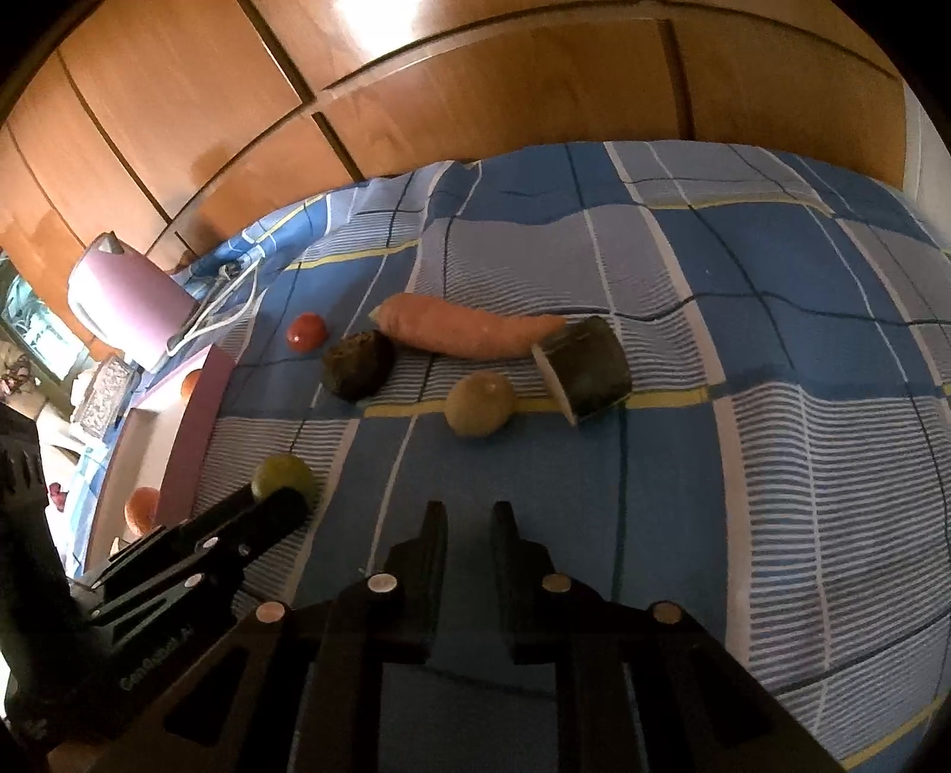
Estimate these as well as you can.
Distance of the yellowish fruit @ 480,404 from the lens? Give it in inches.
5.5 inches.
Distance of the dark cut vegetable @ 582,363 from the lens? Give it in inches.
4.6 inches.
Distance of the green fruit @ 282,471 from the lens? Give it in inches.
5.9 inches.
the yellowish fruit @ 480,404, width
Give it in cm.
2.9 centimetres.
